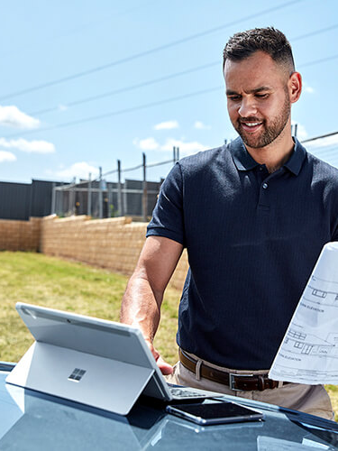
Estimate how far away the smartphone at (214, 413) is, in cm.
137.6
